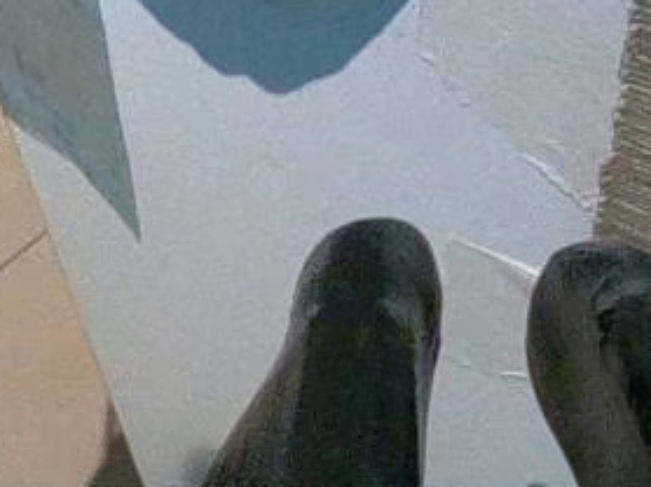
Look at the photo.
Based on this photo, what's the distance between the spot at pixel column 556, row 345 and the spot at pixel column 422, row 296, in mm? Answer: They're about 19 millimetres apart.
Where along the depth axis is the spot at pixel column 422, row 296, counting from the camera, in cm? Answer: Roughly 8.7 centimetres.
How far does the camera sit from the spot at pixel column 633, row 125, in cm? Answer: Roughly 13.7 centimetres from the viewpoint.
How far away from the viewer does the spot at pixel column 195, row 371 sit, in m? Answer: Depth: 0.355 metres.
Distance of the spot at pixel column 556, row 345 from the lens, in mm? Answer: Estimated at 98 millimetres.
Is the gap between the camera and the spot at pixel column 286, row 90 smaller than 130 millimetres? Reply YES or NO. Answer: NO
